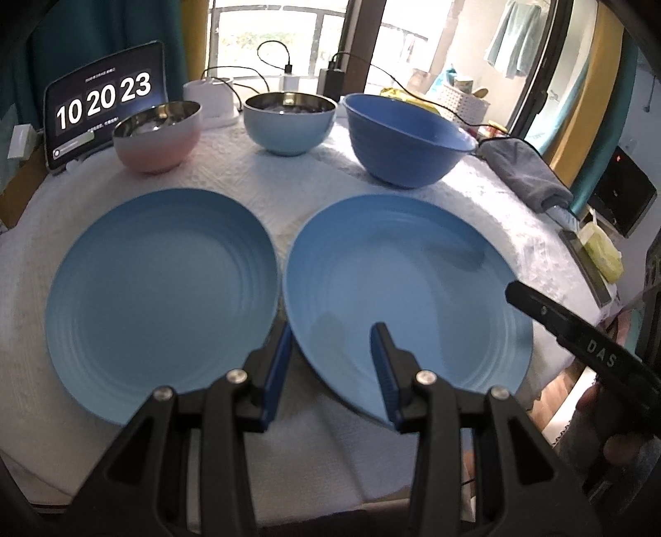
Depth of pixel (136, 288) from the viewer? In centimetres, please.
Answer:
From the viewpoint of this photo, pixel (136, 288) is 15.2 centimetres away.
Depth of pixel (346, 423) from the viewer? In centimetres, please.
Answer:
From the viewpoint of this photo, pixel (346, 423) is 13.0 centimetres away.
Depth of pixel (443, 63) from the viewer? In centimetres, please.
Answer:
From the viewpoint of this photo, pixel (443, 63) is 151.9 centimetres away.
